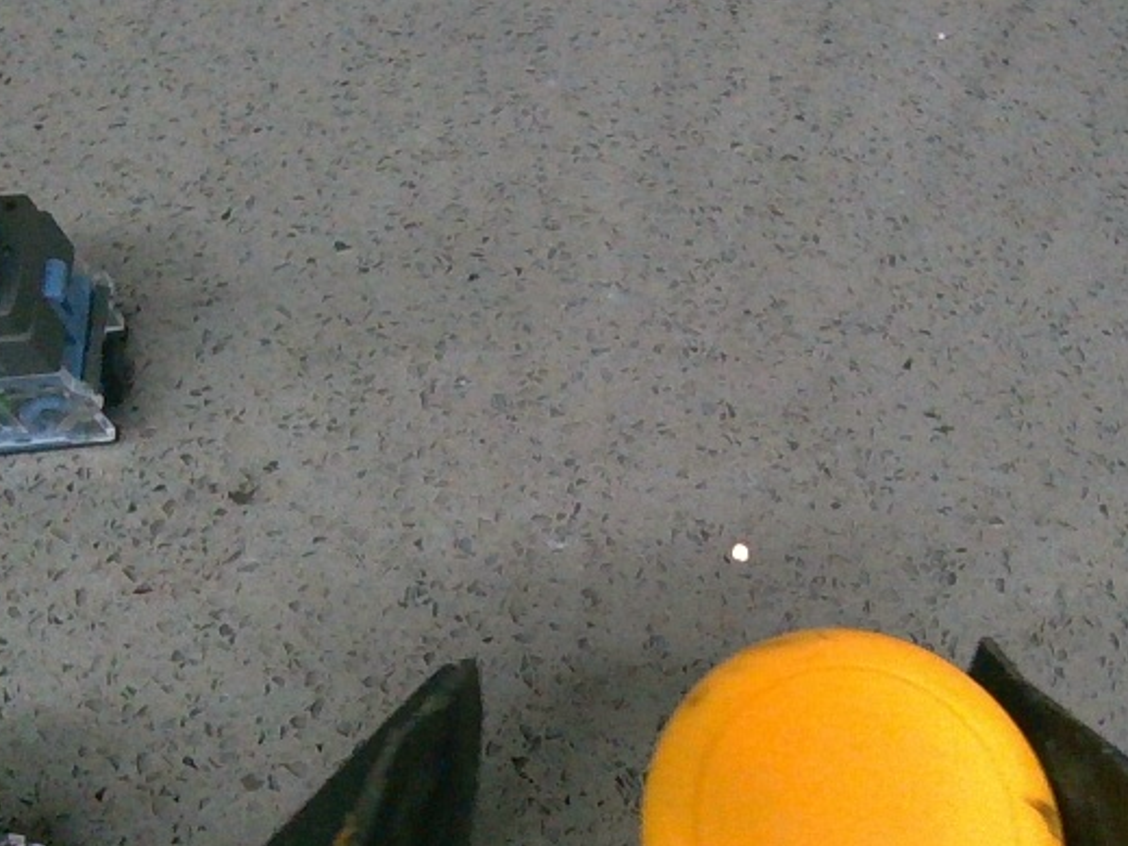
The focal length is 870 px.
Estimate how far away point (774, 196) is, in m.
0.225
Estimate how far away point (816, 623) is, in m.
0.169
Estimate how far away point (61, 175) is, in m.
0.199
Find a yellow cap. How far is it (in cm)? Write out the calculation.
Location: (853, 834)
Endpoints: (644, 818), (1057, 818)
Size in the image = 1057 - 644 = 413 px
Real size ≈ 3.6 cm
Depth = focal length * real size / size in the image = 870 * 3.6 / 413 = 7.6 cm
